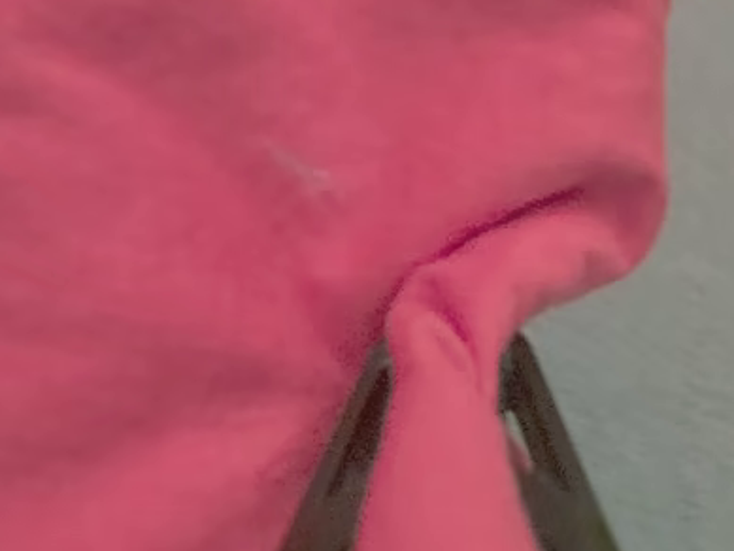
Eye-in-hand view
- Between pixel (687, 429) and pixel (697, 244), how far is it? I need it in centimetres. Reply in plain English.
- A string stretched from pixel (697, 244) to pixel (687, 429) would measure 5.5 centimetres.
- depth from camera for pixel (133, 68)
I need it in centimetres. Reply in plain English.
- Pixel (133, 68) appears at a camera distance of 15.1 centimetres.
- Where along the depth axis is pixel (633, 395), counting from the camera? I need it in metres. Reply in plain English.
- The depth of pixel (633, 395) is 0.202 metres.
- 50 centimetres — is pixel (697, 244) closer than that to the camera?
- yes
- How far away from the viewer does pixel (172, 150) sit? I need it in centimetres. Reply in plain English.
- The distance between the lens and pixel (172, 150) is 14.9 centimetres.
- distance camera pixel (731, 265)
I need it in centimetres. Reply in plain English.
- Looking through the camera, pixel (731, 265) is about 24.6 centimetres away.
